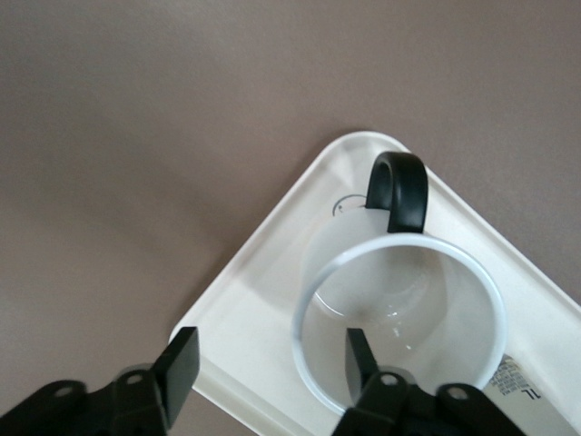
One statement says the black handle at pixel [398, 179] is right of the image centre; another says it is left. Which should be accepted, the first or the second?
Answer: The first
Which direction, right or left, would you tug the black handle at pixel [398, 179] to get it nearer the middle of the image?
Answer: Left
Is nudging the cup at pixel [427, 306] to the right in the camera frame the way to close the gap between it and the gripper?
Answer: No
